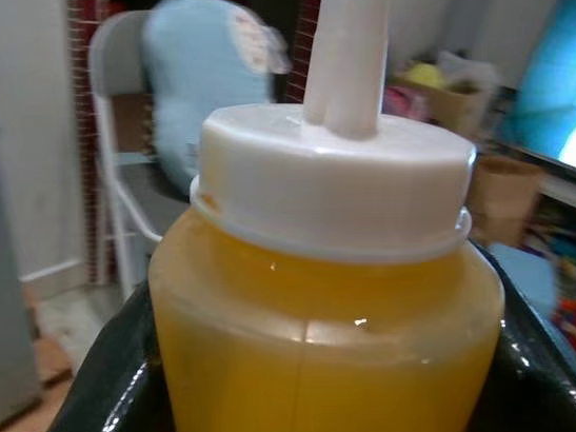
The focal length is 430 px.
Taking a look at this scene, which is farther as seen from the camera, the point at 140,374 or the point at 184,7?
the point at 184,7

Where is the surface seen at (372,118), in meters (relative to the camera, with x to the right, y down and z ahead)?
(0.013, -0.015, 0.064)

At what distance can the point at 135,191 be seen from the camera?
90.3cm

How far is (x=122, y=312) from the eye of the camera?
0.216 feet

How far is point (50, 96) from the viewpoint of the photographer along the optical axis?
93.0cm

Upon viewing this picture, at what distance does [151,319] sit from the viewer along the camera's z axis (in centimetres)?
6.4

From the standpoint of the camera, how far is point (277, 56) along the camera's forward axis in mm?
1080

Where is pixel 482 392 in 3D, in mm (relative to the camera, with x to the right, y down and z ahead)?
(29, 27, 64)

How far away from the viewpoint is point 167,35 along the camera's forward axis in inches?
35.24

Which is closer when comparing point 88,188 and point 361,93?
point 361,93

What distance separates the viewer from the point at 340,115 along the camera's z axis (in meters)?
0.06

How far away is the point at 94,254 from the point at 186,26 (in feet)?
2.05

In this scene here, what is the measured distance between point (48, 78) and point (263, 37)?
1.627 feet

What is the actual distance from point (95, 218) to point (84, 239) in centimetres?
8.2

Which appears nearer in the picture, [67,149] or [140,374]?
[140,374]

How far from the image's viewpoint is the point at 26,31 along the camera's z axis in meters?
0.86

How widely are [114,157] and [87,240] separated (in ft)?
0.94

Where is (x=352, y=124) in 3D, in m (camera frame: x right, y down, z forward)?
(0.010, -0.013, 0.063)

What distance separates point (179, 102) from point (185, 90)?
0.111 feet

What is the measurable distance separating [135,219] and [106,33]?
41.3 centimetres

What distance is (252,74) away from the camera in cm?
98.3
